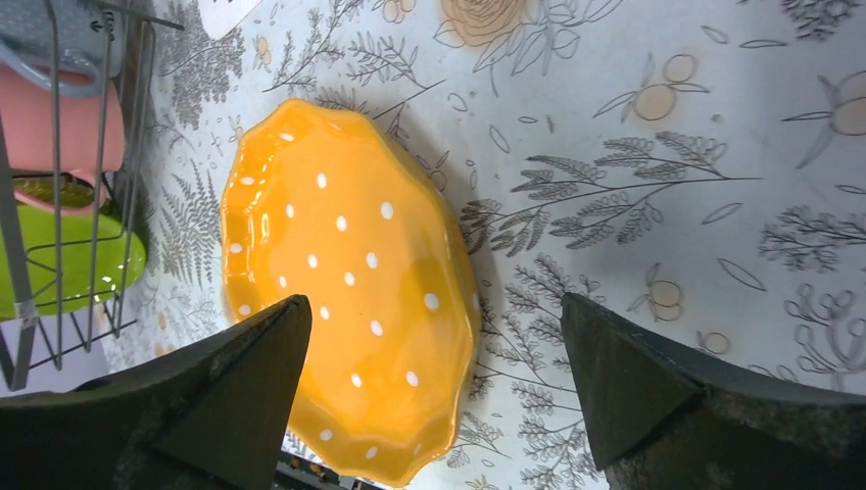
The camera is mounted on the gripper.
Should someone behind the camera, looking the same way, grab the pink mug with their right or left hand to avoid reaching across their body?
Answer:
left
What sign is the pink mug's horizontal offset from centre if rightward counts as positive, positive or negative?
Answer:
negative
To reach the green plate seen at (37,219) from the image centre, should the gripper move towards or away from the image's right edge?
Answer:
away from
